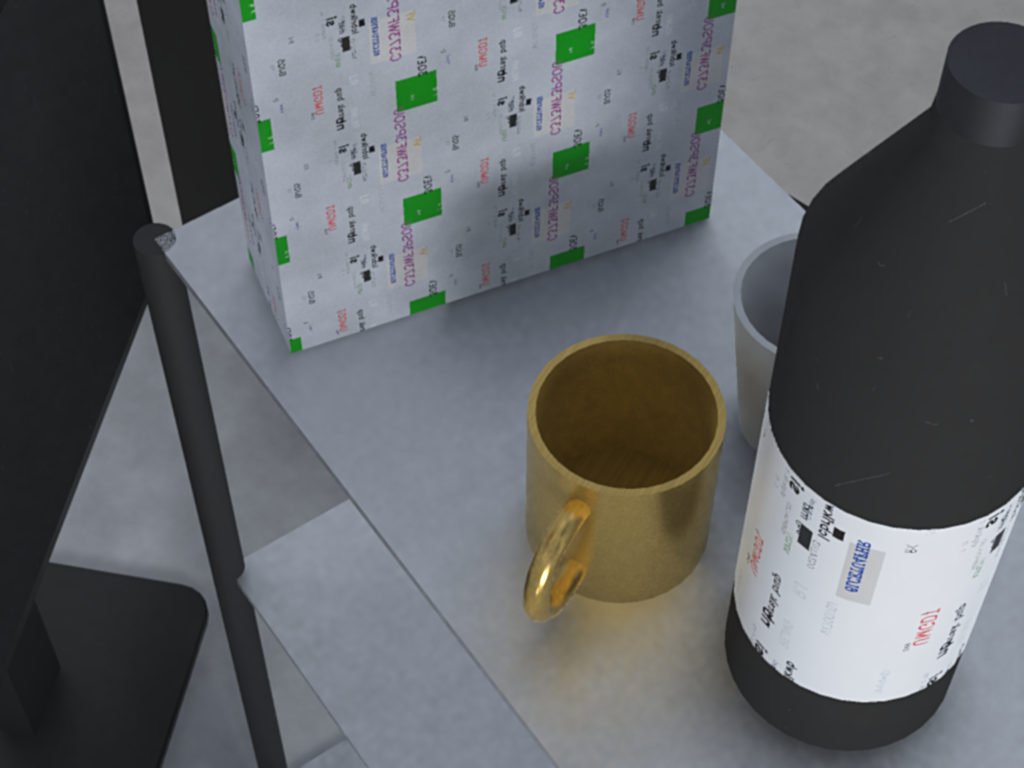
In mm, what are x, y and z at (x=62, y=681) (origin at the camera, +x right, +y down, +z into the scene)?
(-317, 210, 1370)

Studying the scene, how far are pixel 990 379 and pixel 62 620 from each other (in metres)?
0.991

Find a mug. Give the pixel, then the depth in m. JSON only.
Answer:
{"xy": [623, 441], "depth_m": 0.795}

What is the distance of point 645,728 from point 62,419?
2.135ft

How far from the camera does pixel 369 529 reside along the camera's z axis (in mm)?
1116

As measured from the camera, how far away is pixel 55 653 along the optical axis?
1361 mm

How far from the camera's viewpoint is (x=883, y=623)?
646mm

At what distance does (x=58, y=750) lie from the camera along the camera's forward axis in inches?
52.71

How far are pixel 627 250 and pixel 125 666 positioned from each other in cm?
65.8

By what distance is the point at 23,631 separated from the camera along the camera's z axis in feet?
4.226

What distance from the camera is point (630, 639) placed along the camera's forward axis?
29.58 inches

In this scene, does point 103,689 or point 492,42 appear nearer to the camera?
point 492,42

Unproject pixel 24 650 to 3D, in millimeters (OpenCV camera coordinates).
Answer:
(-325, 178, 1296)

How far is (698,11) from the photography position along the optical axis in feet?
2.522

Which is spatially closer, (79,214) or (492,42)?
(492,42)

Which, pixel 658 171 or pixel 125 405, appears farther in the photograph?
pixel 125 405

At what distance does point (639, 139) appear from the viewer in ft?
2.675

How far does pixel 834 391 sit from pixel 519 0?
0.767 ft
